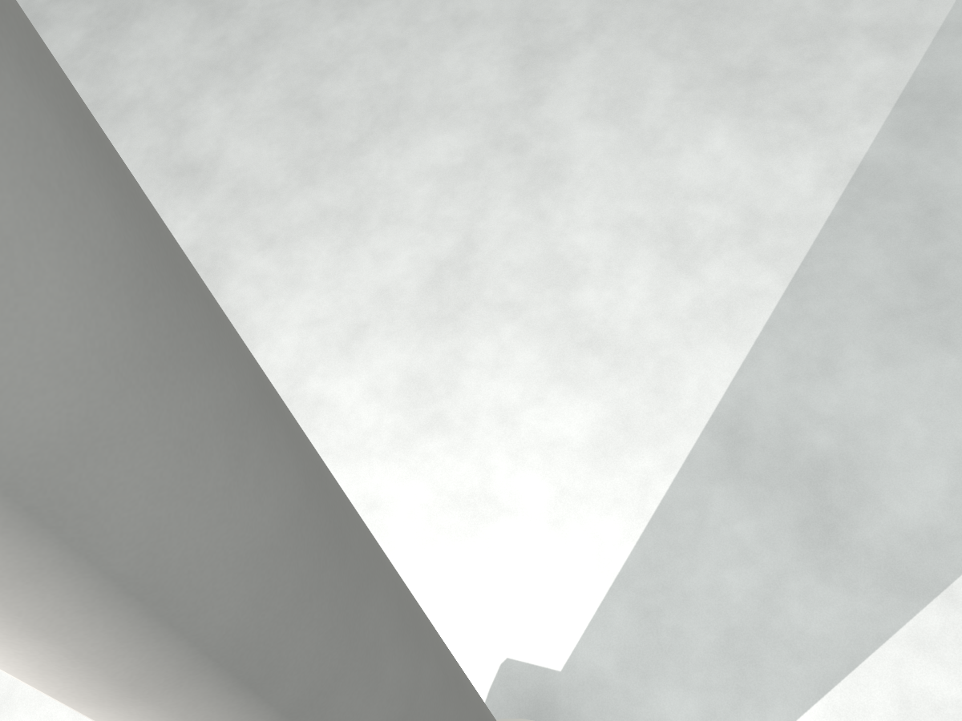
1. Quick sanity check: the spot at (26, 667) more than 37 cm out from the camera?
no
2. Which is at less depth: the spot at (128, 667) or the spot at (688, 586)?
spot at (128, 667)
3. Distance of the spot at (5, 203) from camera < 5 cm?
no
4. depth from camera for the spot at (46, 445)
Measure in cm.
11.6
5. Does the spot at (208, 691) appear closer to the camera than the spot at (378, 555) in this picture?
yes
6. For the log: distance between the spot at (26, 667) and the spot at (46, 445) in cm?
5.2
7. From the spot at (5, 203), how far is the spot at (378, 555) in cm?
13.5
